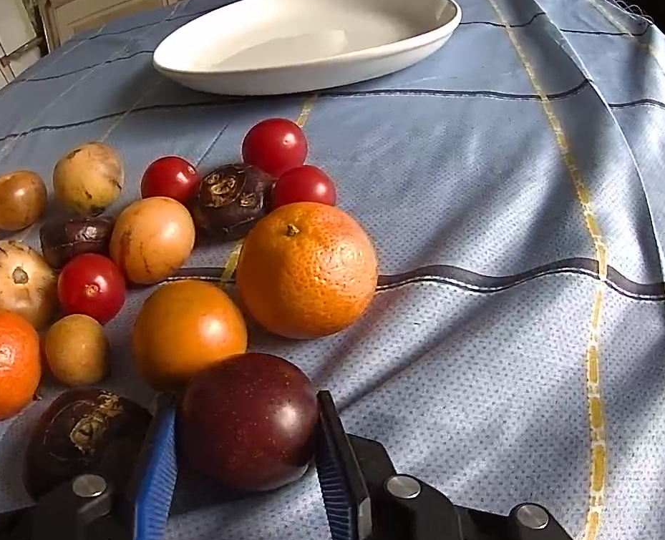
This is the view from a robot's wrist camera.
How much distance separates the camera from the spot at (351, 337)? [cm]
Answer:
approx. 15.5 cm
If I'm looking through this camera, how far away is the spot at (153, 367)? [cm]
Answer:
approx. 12.9 cm
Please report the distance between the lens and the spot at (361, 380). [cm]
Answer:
approx. 14.2 cm
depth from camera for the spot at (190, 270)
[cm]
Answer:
approx. 18.9 cm
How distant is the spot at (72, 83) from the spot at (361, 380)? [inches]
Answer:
approx. 19.9 in
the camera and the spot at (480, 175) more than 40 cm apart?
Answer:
no
